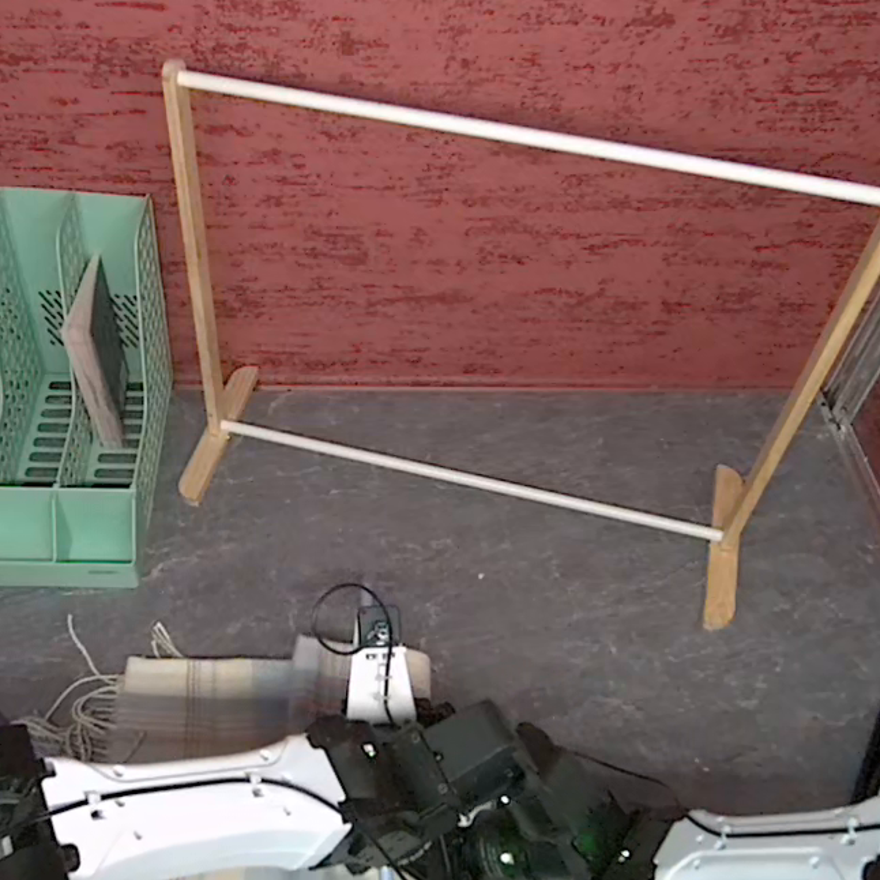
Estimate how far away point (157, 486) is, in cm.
114.2
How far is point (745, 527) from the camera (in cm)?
105.6
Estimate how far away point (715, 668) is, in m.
1.00
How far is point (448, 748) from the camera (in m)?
0.64
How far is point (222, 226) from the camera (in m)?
1.09
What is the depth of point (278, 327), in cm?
119.3
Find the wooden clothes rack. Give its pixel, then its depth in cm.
(228, 390), 122.5 cm
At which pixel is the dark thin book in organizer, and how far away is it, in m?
(91, 337), 1.031 m
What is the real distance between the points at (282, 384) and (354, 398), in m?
0.10
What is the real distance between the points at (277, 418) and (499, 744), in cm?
65.4
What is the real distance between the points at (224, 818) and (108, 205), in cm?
73.6
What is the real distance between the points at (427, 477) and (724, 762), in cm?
42.7
